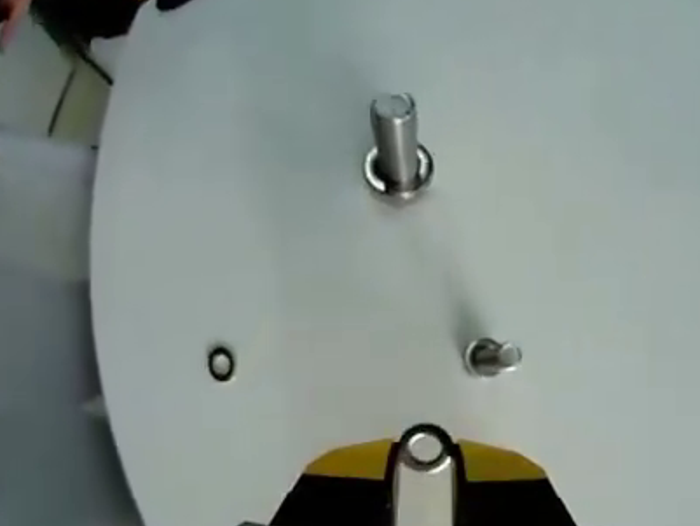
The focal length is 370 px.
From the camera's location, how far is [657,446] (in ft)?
0.43

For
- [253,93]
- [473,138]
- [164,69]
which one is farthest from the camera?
[164,69]

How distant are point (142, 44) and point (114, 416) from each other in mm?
367

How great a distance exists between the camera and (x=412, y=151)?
0.16m

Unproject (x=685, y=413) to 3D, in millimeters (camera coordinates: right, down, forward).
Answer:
(187, 85, 133)

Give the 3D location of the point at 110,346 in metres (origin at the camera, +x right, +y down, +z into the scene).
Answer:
(-0.167, 0.053, 0.212)

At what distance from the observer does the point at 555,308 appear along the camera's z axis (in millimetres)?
168

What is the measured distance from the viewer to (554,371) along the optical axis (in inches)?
6.27

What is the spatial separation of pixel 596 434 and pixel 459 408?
76mm

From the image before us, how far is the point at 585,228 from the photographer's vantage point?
0.18 m

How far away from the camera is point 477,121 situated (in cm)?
20.6

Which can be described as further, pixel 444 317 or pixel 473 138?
pixel 473 138

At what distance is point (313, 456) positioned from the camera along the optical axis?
171mm

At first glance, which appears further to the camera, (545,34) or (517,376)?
(545,34)

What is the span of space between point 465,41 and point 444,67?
0.115 ft

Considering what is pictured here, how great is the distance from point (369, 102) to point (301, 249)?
0.10 meters

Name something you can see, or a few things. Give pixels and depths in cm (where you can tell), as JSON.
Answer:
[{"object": "small upright bolt", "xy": [494, 355]}, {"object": "large upright bolt", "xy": [395, 140], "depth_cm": 15.1}, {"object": "loose washer", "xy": [220, 362], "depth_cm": 19.4}]

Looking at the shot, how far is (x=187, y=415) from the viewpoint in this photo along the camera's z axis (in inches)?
7.46
